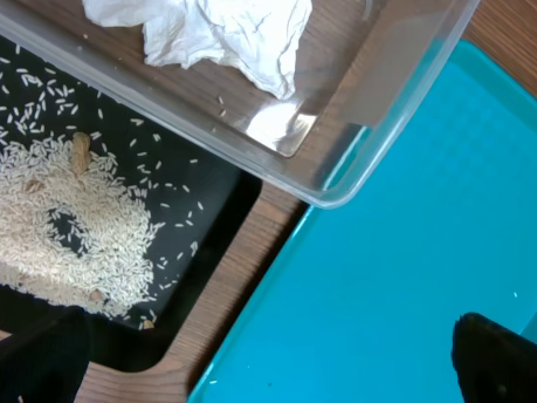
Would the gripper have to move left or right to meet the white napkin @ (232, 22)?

Left.

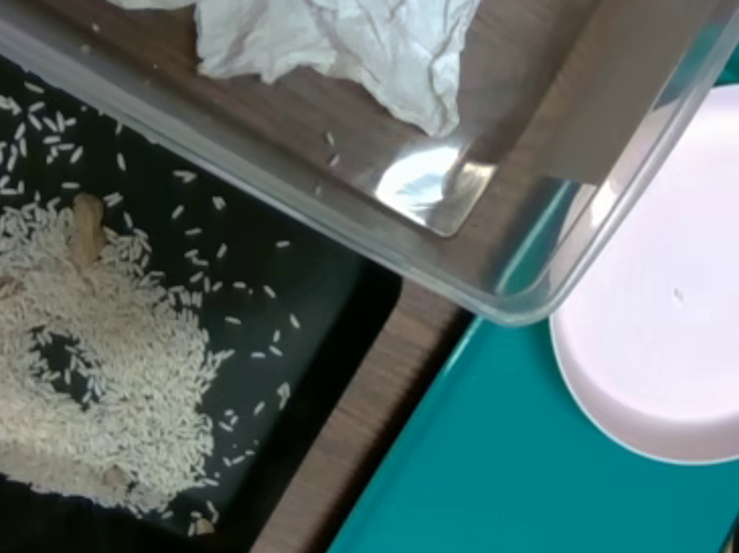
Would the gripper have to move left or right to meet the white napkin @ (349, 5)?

Left.

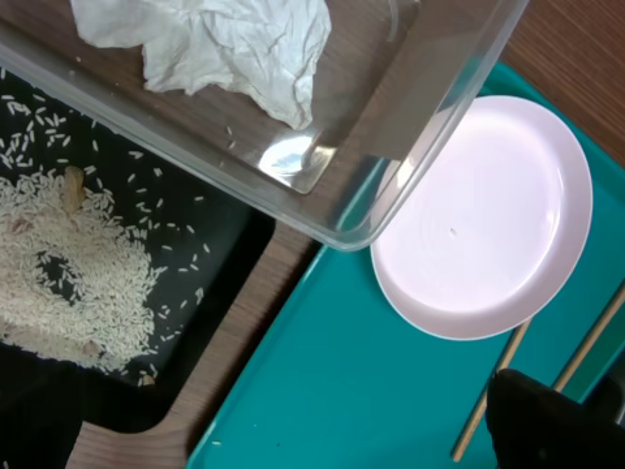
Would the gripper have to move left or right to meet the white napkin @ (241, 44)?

Left.

